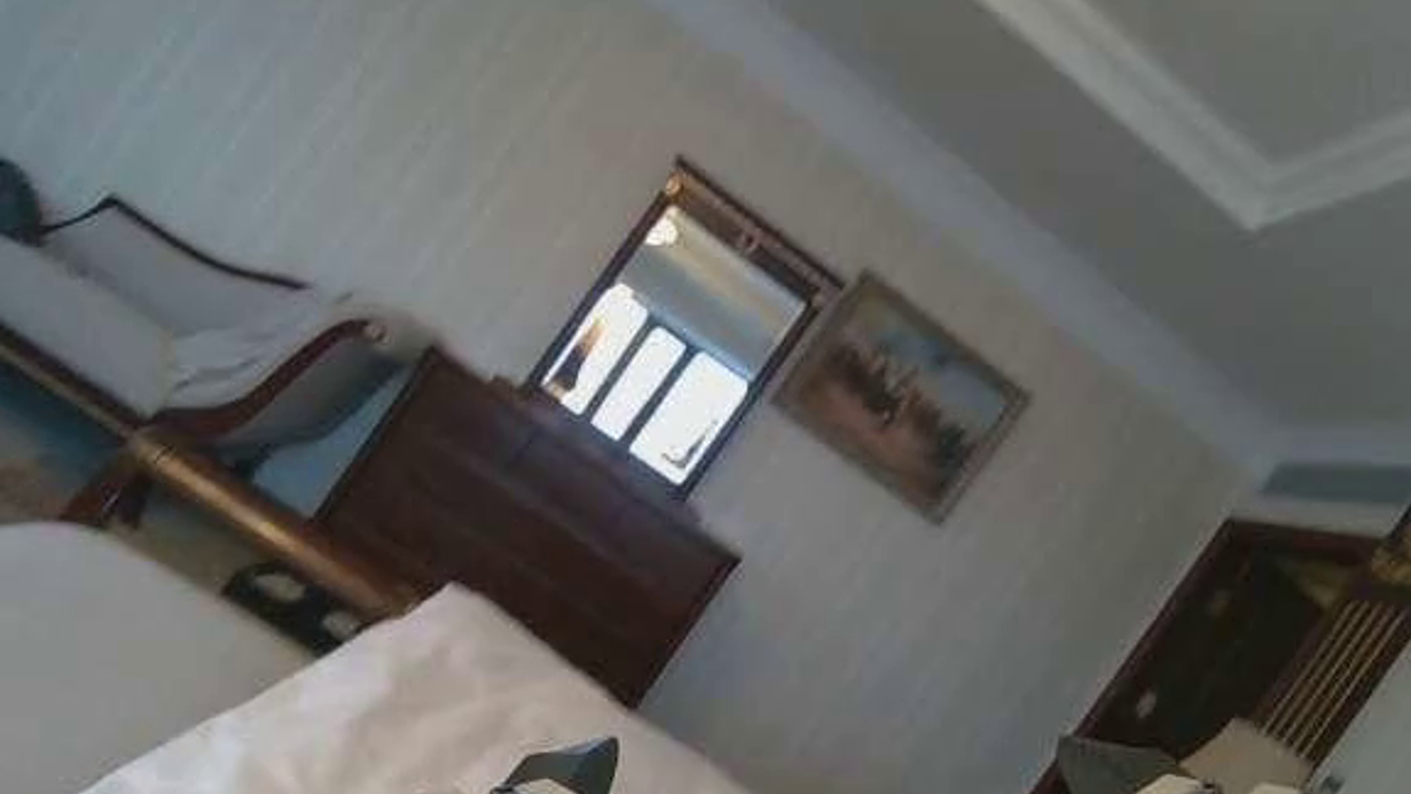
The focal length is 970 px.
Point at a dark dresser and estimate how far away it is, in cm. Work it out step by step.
Location: (481, 491)
Endpoints: (380, 428), (686, 632)
Apparent size = √((686 − 380)² + (632 − 428)²) = 368 px
Actual size ≈ 113.2 cm
Depth = focal length × actual size ÷ apparent size = 970 × 113.2 ÷ 368 = 298.4 cm
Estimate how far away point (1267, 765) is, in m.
2.471
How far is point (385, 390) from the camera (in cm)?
328.1
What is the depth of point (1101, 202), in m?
3.134
